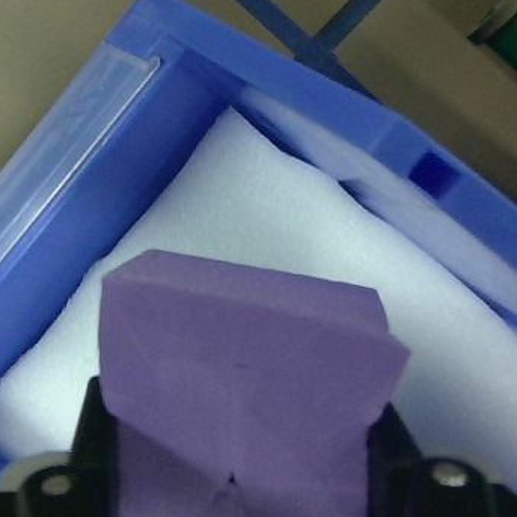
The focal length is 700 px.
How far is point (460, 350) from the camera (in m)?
0.263
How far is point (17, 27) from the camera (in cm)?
31.0
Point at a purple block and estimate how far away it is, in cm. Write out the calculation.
Location: (250, 377)
Edge pixels: (103, 387), (394, 387)
Size in the image = 394 - 103 = 291 px
Real size: about 5.2 cm
Depth = focal length * real size / size in the image = 700 * 5.2 / 291 = 12.5 cm
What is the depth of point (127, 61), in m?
0.241
